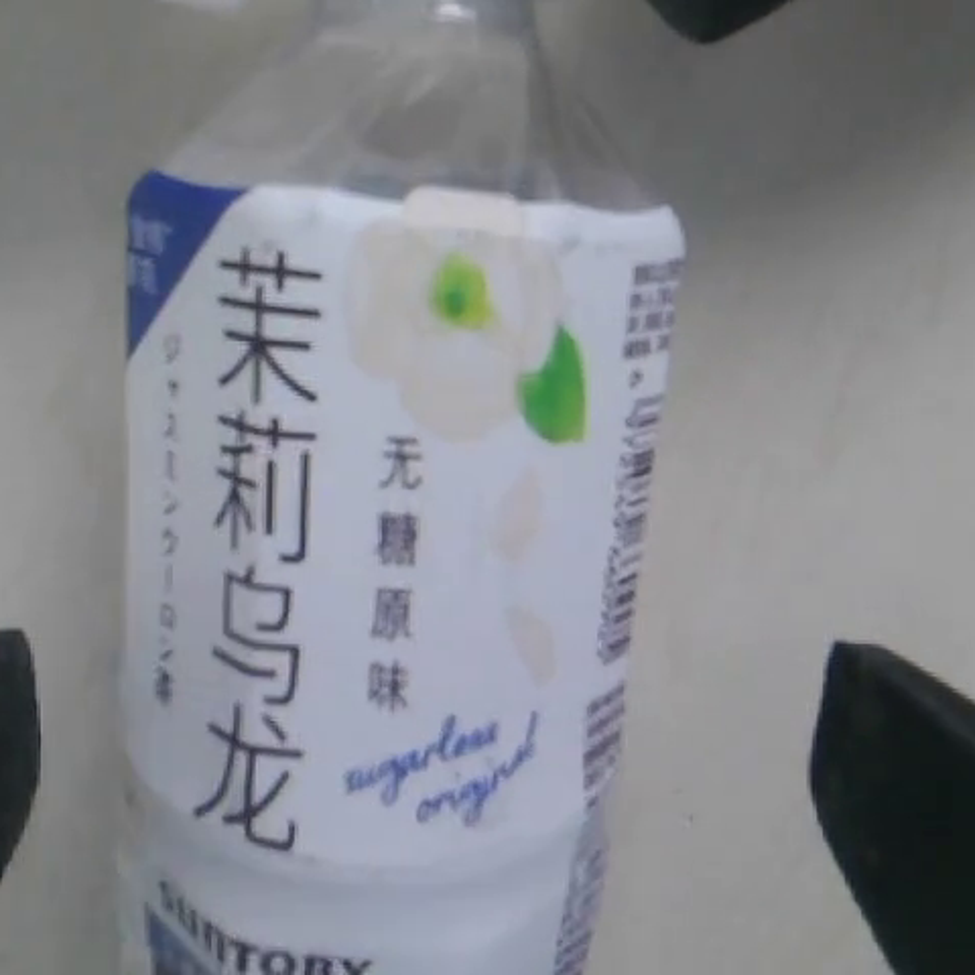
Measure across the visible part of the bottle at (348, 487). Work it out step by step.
Actual size ≈ 5.7 cm
Edges: (130, 484), (646, 492)
Size in the image = √((646 − 130)² + (492 − 484)²) = 516 px
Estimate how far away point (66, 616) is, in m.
0.173
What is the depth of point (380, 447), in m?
0.095
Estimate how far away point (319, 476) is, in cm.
9.6
